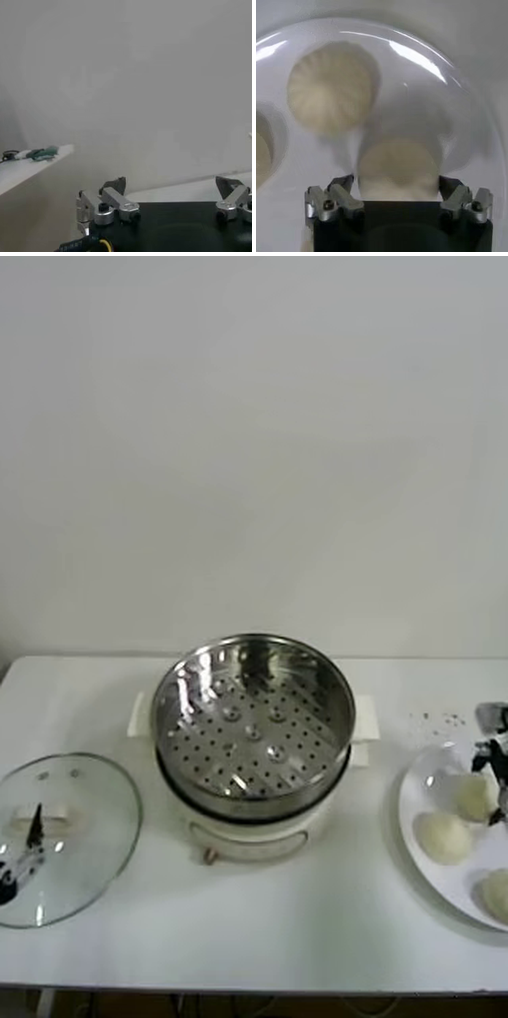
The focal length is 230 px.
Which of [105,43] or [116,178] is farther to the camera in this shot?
[116,178]

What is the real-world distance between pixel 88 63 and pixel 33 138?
1.021 ft

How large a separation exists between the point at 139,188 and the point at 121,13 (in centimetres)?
53.3

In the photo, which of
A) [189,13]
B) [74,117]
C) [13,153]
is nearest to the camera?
[189,13]

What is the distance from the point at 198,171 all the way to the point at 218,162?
0.07 meters

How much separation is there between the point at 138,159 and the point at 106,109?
184mm

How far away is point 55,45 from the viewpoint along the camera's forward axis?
0.71 metres

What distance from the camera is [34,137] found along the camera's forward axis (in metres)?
0.79

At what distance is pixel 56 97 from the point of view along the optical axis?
2.427 feet

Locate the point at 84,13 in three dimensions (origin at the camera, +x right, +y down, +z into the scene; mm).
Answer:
(-117, -321, 667)

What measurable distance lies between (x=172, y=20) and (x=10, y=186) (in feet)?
1.80

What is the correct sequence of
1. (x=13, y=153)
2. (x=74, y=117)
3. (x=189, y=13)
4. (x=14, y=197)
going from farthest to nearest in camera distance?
(x=14, y=197) → (x=74, y=117) → (x=13, y=153) → (x=189, y=13)

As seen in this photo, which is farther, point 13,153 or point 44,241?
point 44,241

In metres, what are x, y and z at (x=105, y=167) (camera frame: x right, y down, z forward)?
(-0.063, 0.135, 0.751)

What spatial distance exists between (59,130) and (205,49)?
20.26 inches

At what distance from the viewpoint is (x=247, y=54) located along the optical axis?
22.72 inches

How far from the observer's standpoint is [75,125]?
74.4 cm

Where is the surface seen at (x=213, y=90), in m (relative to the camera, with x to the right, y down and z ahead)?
(0.251, -0.102, 0.619)

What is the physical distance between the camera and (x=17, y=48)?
0.74 m

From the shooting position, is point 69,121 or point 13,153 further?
point 69,121

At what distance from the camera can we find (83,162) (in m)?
0.77

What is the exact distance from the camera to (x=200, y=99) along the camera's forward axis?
24.91 inches

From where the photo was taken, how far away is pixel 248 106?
60.3 cm
